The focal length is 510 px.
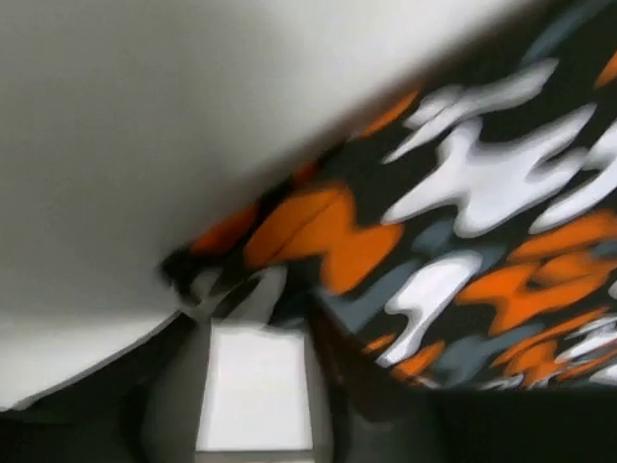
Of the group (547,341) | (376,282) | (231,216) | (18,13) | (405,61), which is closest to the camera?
(18,13)

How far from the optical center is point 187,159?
9.6 cm

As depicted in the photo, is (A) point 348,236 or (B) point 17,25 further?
(A) point 348,236

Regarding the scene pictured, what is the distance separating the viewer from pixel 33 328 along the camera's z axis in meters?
0.133

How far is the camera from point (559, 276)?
7.11 inches

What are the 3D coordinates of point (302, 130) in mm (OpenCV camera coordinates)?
(-1, -19, 98)

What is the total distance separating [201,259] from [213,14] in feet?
0.212

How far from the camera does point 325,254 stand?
0.132 metres

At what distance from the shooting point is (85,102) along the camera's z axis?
0.260 ft

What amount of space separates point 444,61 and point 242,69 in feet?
0.120

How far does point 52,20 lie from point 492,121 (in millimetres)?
84

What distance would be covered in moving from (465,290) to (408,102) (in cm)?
9.1

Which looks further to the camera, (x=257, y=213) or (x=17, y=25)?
(x=257, y=213)

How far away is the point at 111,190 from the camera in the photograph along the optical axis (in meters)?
0.098

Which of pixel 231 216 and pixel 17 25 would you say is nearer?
pixel 17 25

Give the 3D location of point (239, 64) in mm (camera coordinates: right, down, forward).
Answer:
(-11, -27, 82)

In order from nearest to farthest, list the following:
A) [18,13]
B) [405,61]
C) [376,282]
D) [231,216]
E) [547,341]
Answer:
[18,13] → [405,61] → [231,216] → [376,282] → [547,341]

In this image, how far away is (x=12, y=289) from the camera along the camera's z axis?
11.6cm

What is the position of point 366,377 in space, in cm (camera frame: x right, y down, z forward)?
(1.0, 2.5, 8.6)

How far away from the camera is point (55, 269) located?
11.4 cm

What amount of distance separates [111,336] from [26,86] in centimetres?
9.3

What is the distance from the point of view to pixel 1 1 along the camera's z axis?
0.064 m

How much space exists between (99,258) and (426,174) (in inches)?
3.03
